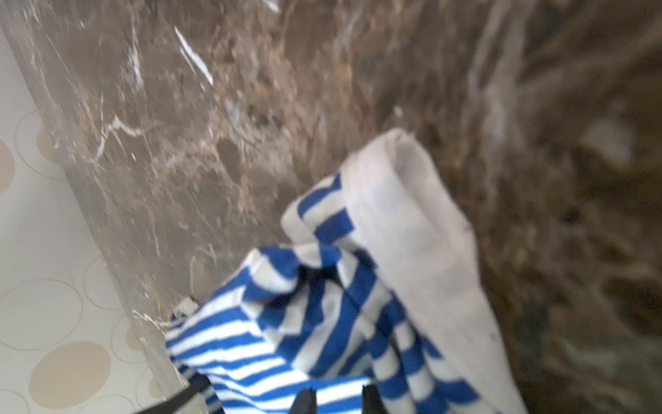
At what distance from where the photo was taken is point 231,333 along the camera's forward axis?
0.143 m

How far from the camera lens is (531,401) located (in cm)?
6.5

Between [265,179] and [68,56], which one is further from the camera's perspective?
[68,56]

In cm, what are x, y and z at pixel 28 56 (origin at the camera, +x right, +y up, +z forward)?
(-31.9, 14.7, 34.7)

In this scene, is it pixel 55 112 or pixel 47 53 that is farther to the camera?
pixel 55 112

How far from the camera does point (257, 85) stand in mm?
97

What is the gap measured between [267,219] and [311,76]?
5.3 centimetres

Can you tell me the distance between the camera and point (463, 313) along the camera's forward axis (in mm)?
65

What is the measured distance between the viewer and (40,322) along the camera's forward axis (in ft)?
1.612

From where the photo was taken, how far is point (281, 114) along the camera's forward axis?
93 mm

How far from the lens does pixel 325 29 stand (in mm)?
73

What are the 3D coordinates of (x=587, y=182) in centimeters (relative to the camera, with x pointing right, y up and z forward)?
(4.0, 0.3, 4.8)

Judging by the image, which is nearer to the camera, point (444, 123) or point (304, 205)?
point (444, 123)

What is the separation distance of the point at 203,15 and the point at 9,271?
1.904 ft

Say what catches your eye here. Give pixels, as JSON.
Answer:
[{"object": "white-trimmed strap", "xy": [420, 238]}]

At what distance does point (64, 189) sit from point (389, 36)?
2.027 ft

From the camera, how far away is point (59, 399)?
51.0 centimetres

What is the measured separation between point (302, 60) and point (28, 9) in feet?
1.084
